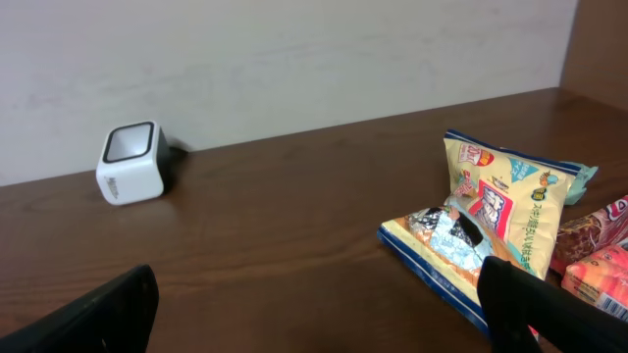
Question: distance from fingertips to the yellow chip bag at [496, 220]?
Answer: ~27.9 cm

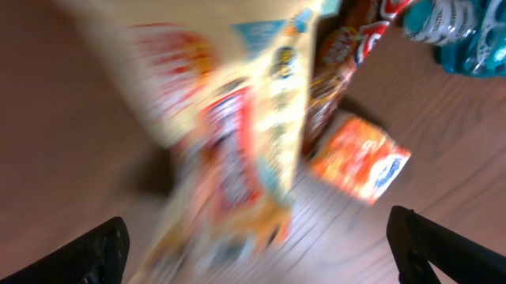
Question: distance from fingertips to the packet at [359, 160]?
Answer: ~12.6 cm

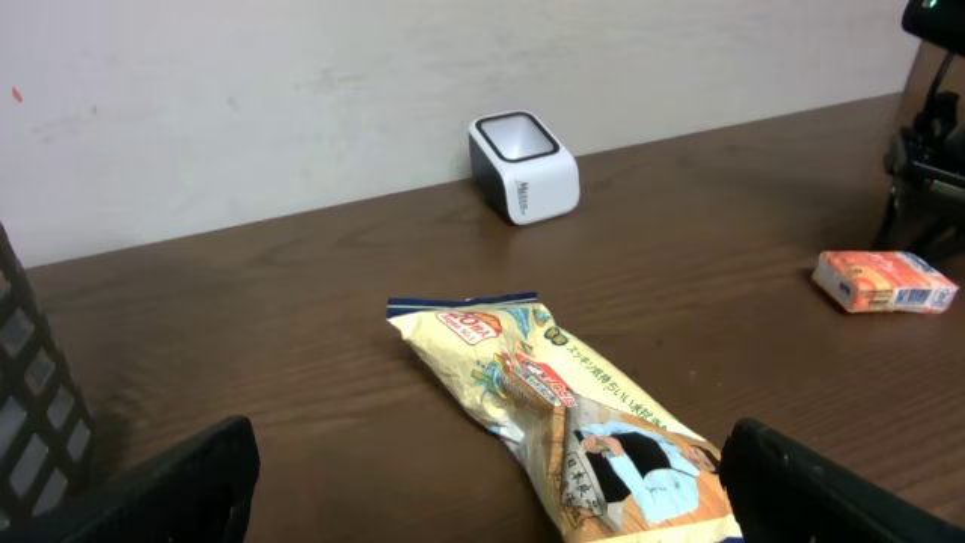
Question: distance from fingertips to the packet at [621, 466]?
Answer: ~13.1 cm

